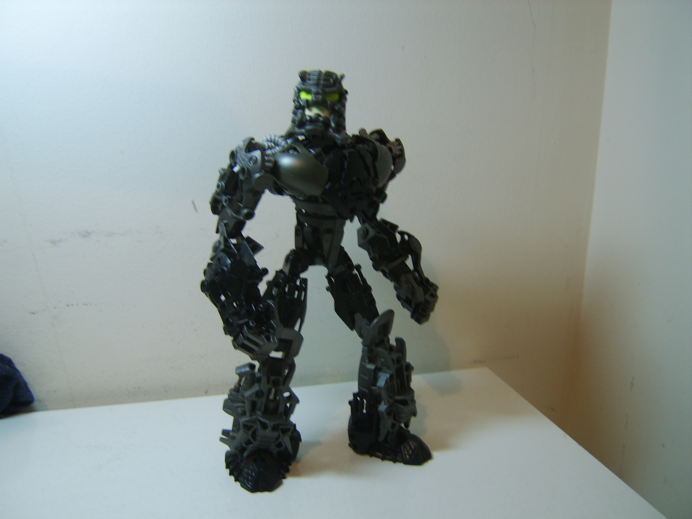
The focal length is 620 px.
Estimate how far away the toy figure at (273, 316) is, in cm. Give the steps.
Edges: (312, 69), (365, 454)
Physical size ≈ 26.5 cm
Apparent size = √((365 - 312)² + (454 - 69)²) = 389 px
Distance from the camera = focal length × physical size / apparent size = 620 × 26.5 / 389 = 42.2 cm
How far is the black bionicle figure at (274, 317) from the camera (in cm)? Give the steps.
Edges: (311, 71), (359, 453)
Physical size ≈ 26.3 cm
Apparent size = √((359 - 311)² + (453 - 71)²) = 385 px
Distance from the camera = focal length × physical size / apparent size = 620 × 26.3 / 385 = 42.4 cm
